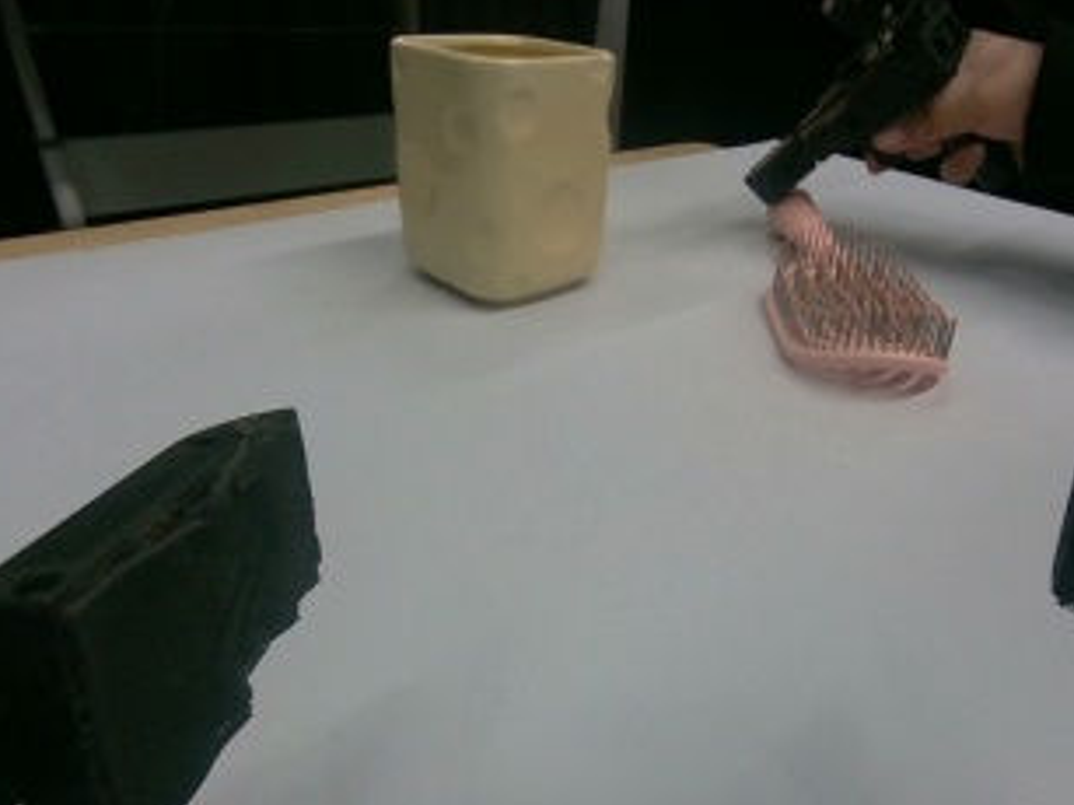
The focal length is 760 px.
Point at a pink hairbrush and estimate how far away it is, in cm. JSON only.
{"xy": [862, 330], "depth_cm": 33.2}
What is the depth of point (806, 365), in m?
0.334
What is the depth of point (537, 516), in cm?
23.6
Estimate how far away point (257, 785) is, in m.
0.155
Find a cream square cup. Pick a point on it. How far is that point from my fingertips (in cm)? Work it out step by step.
Where the fingertips would meet: pixel (676, 464), depth ≈ 11.4 cm
Cream square cup: pixel (502, 96), depth ≈ 31.0 cm
Ahead = object depth − fingertip depth = 31.0 − 11.4 = 19.6 cm
Right of the fingertips ≈ -5.5 cm
Down from the fingertips ≈ -13.8 cm
Distance = √(ahead² + right² + down²) = √(19.6² + (-5.5)² + (-13.8)²) = 24.6 cm
